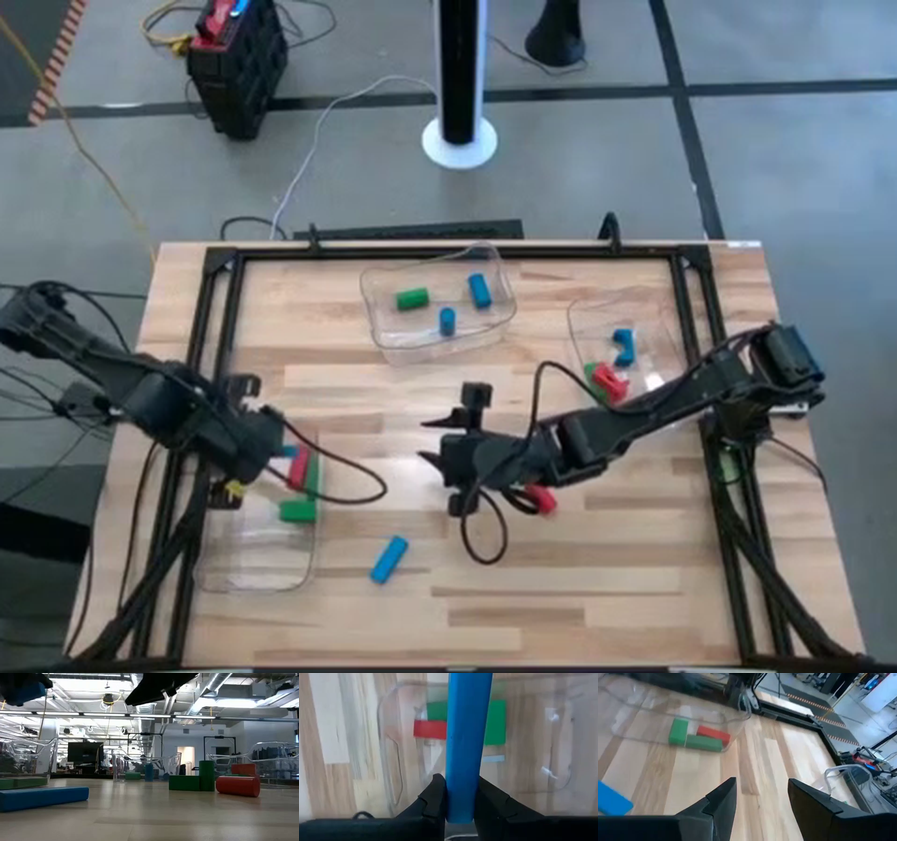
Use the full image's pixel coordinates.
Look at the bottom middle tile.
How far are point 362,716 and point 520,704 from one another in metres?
0.232

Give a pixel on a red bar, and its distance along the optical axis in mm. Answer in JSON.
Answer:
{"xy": [429, 729], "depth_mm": 247}

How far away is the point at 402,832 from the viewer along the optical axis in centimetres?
3.6

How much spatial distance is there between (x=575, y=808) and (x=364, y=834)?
34.1 cm

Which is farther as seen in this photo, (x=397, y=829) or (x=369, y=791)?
(x=369, y=791)

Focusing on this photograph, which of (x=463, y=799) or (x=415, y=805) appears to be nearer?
(x=415, y=805)

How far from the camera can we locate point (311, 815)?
298 millimetres

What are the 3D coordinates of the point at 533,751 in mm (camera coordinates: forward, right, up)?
(270, 127, 8)

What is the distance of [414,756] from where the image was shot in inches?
10.78

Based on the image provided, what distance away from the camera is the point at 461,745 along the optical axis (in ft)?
0.253

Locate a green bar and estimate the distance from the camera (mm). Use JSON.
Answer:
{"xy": [496, 721], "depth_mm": 244}

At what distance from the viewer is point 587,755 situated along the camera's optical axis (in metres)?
0.272

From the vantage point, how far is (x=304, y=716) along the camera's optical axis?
260mm

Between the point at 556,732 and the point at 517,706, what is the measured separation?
7.0cm

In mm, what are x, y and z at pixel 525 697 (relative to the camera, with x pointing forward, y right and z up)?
(253, 108, 85)

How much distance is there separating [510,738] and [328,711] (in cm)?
27.7

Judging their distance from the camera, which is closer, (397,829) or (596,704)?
(397,829)

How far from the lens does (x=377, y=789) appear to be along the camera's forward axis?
286 mm

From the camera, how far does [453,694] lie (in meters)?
0.069
